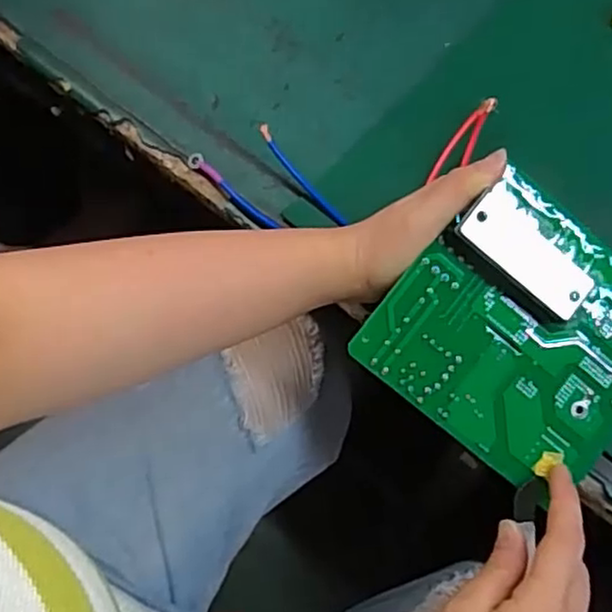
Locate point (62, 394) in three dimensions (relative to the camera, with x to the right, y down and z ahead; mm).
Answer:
(-126, 46, 370)

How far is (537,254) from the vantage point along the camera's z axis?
0.36 metres

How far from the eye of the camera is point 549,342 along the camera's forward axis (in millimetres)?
381

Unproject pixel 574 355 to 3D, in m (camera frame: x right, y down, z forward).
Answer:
(0.154, 0.028, 0.384)

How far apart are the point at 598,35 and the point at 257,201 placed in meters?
0.30

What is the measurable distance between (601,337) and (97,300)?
0.28 metres

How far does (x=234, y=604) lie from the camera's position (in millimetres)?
1001

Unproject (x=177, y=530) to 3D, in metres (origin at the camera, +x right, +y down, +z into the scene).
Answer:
(-0.089, 0.156, 0.494)

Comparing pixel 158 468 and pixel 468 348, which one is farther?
pixel 158 468

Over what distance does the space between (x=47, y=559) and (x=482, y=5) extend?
0.51 m

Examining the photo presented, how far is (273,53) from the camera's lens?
546 millimetres

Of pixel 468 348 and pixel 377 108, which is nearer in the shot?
pixel 468 348

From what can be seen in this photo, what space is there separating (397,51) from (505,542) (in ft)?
1.22

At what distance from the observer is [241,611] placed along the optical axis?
0.99 meters

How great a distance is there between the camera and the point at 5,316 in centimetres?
34.5

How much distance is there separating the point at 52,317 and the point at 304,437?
0.24 m

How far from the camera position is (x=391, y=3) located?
562 millimetres

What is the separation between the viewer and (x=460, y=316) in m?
0.38

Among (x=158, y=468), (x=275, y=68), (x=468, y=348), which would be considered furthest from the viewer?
(x=275, y=68)

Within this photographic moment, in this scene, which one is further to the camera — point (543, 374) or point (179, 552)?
point (179, 552)

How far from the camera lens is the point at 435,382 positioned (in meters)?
0.38

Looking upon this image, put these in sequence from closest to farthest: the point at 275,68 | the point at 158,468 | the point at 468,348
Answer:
the point at 468,348
the point at 158,468
the point at 275,68
